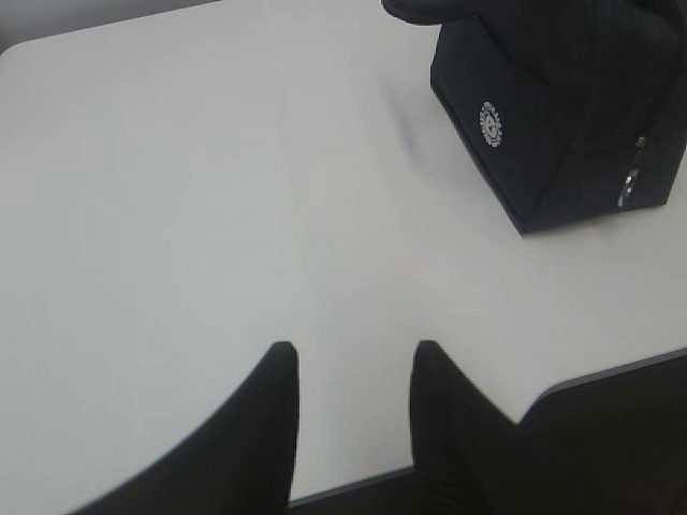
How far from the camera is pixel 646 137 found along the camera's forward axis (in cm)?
35.2

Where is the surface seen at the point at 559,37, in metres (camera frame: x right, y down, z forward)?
(0.129, -0.121, 0.318)

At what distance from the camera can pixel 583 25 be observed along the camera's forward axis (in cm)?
30.2

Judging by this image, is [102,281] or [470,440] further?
[102,281]

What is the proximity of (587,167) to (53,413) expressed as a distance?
15.58 inches

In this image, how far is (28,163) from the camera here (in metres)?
0.499

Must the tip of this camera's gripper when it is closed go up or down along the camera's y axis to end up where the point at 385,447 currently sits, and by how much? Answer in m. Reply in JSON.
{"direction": "down", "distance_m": 0.094}

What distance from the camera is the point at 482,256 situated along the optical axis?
412 millimetres

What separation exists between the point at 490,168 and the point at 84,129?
390 mm

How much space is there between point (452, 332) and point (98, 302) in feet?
0.872

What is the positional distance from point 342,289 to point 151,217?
0.590ft

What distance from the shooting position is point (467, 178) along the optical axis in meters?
0.463

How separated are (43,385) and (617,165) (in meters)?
0.422

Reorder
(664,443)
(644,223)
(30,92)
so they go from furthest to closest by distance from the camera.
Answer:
1. (30,92)
2. (644,223)
3. (664,443)

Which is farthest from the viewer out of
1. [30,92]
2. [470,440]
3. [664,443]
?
[30,92]

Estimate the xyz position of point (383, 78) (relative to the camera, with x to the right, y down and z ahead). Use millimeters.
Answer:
(42, -168, 551)

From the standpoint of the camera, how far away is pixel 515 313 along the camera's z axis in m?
0.381

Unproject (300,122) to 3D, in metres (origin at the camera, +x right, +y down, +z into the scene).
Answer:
(-0.043, -0.115, 0.516)

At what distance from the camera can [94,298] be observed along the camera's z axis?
0.405m

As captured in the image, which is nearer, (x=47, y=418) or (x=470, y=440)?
(x=470, y=440)

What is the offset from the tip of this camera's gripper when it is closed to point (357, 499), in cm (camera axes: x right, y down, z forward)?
(0.6, 11.7, 19.1)

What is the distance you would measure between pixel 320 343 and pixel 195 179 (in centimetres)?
20.1

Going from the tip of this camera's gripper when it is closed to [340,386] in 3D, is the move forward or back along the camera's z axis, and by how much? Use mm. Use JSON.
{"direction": "forward", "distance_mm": 235}

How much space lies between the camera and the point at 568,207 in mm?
394

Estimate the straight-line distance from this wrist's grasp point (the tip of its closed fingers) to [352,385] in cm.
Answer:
24.3

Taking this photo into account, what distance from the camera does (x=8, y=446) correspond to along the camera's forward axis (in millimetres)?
341

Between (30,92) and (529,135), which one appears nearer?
(529,135)
